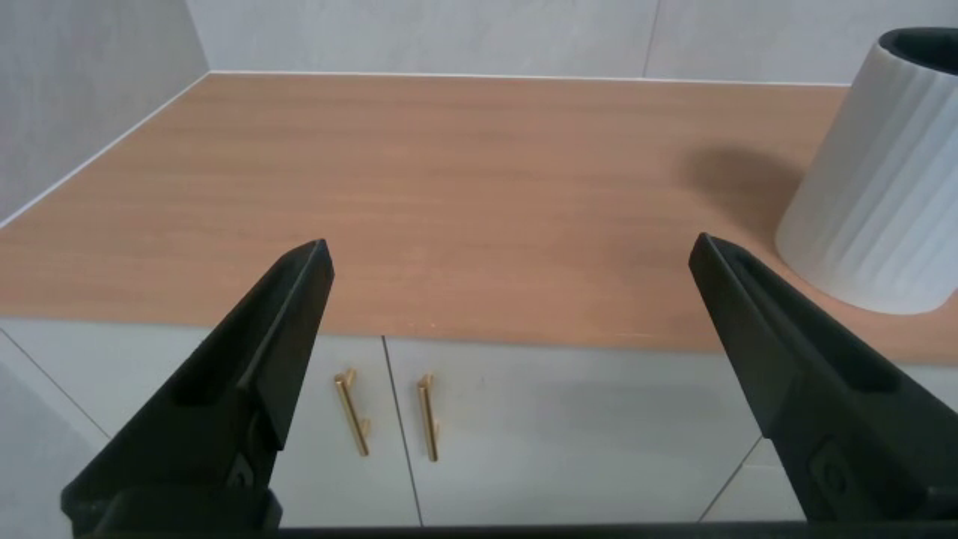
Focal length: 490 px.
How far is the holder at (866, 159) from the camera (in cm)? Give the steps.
Real size ≈ 20.8 cm
Edges: (866, 59), (866, 309)
Size in pixels = 309 - 59 = 250 px
Depth = focal length * real size / size in pixels = 490 * 20.8 / 250 = 40.8 cm
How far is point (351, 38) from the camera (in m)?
0.84
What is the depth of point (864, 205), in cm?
39.6
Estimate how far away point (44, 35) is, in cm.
57.4
